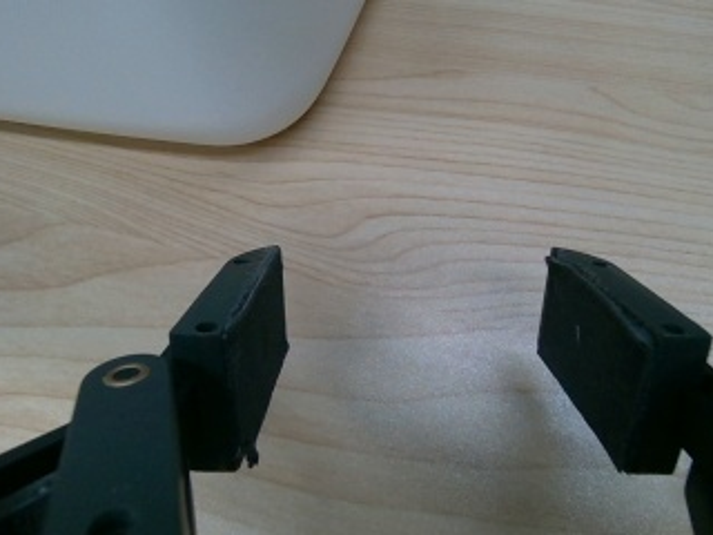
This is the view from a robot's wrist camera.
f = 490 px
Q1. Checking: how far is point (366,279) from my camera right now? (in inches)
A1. 5.3 inches

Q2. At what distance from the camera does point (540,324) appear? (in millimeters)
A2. 118 millimeters

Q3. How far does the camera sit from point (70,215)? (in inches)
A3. 6.2 inches

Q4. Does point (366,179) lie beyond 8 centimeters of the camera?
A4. yes

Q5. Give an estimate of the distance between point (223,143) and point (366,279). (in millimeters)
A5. 65 millimeters

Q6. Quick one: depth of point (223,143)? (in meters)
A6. 0.154 meters

